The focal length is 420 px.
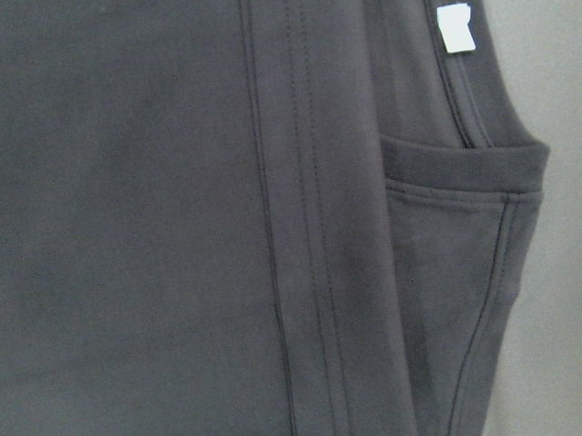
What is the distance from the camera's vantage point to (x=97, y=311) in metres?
0.164

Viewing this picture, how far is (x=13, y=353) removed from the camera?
0.163 metres

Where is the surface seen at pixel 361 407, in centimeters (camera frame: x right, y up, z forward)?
(2.8, -7.4, 16.5)

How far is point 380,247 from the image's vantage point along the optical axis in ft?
0.536

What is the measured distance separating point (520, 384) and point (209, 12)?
194 millimetres

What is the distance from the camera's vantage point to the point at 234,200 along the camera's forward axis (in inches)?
6.50

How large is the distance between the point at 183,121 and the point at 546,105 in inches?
5.72

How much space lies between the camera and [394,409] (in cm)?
16.4

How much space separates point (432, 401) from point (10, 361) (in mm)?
166

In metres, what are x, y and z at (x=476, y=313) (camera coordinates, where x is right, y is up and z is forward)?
(0.074, -0.038, 0.169)

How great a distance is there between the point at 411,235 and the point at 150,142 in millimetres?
109

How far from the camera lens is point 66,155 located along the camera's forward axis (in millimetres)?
164

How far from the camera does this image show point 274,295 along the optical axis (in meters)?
0.165

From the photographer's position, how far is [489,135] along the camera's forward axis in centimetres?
16.7

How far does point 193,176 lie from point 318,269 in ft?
0.199

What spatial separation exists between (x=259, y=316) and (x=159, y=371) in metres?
0.044

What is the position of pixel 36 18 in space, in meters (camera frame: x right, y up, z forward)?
(-0.099, 0.077, 0.164)

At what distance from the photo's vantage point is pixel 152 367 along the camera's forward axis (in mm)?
164
